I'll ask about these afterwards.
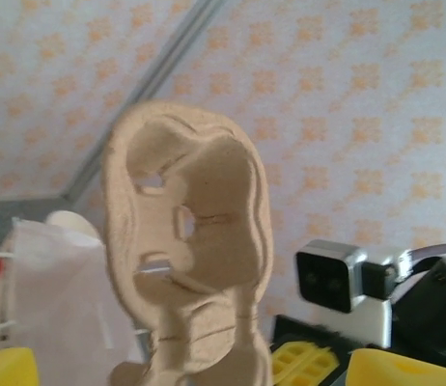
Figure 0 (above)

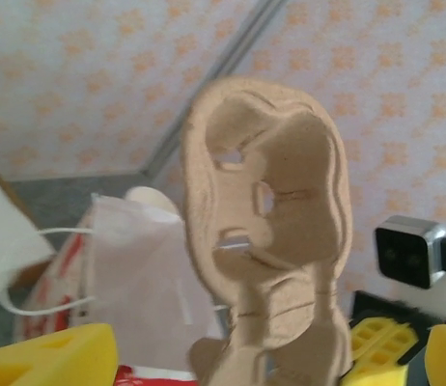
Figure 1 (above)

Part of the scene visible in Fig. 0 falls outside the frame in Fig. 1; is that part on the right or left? Right.
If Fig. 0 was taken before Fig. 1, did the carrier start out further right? No.
